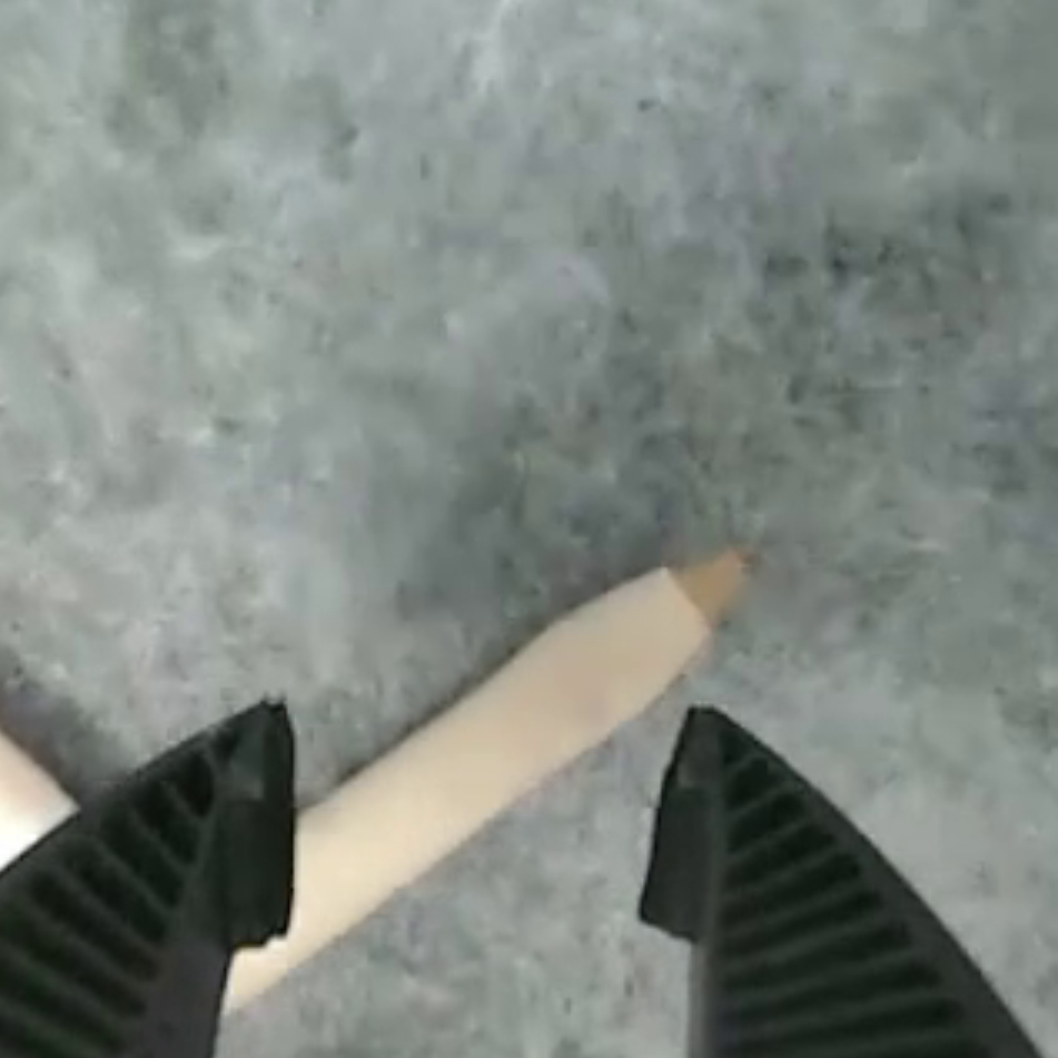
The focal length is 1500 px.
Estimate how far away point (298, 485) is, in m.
0.145
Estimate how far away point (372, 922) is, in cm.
15.2
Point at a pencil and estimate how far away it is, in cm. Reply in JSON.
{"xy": [612, 655], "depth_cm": 14.3}
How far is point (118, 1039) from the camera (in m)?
0.095
